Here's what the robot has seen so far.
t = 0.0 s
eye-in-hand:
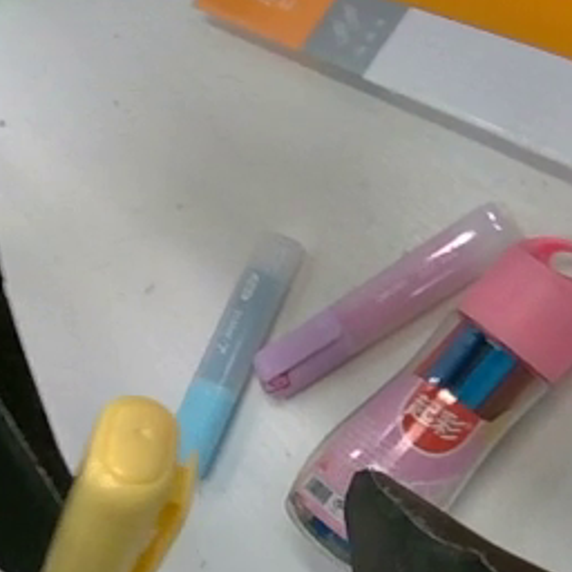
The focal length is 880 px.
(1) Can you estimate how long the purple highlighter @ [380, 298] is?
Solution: 4.6 in
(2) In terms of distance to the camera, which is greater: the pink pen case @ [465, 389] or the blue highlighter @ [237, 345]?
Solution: The blue highlighter
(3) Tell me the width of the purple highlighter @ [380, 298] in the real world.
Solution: 0.9 in
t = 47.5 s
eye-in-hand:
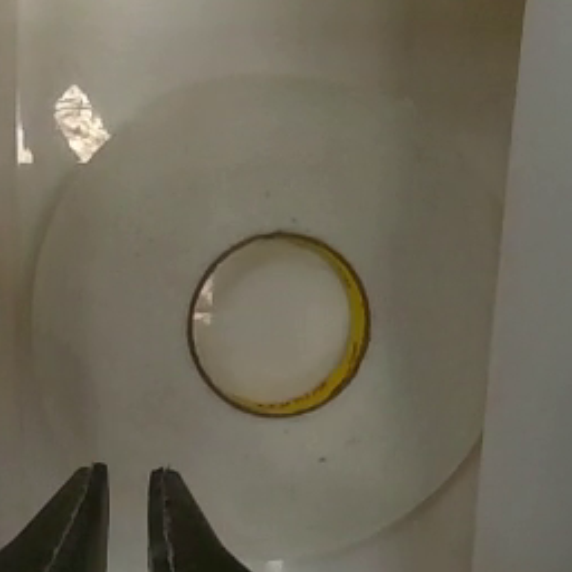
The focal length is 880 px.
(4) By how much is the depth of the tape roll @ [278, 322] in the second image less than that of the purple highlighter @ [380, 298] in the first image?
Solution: 5.2 in
